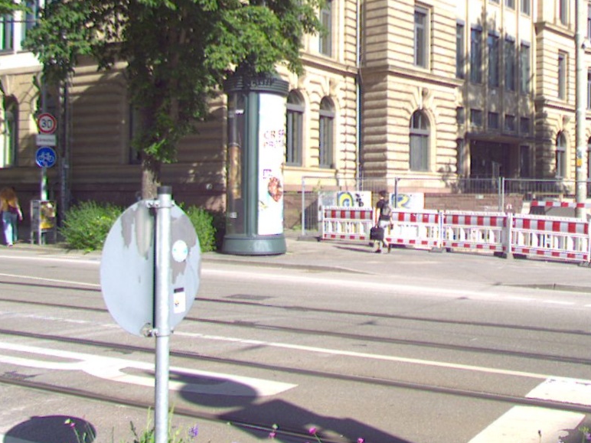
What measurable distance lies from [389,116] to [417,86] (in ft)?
8.83

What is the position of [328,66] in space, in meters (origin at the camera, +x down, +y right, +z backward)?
(-6.34, 1.40, -31.89)

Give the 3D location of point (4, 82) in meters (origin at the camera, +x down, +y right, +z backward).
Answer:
(-5.76, -12.19, -33.19)

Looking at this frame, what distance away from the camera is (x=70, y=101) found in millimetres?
30590

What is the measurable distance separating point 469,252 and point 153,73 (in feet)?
32.9

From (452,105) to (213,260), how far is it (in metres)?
21.4

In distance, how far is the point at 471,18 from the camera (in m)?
39.0

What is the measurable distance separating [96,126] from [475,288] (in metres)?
20.5

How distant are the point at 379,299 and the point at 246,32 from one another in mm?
9382

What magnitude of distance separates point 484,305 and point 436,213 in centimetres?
1504

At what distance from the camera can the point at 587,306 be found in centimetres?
1060

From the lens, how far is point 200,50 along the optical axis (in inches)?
773

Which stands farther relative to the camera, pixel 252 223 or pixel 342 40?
pixel 342 40

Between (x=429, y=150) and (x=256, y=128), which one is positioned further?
(x=429, y=150)

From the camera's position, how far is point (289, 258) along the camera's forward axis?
19.2m

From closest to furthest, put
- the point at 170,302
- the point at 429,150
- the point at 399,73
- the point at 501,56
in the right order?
the point at 170,302, the point at 399,73, the point at 429,150, the point at 501,56

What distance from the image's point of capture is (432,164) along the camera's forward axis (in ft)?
117

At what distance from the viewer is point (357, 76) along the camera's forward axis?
33.9 meters

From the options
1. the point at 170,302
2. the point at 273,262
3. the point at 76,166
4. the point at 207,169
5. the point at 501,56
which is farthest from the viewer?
the point at 501,56

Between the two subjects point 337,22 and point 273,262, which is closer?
point 273,262

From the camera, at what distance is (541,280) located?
14.0 metres

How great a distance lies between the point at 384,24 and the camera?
32.9 m

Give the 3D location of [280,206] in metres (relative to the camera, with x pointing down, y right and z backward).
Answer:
(-0.38, -0.34, -19.47)
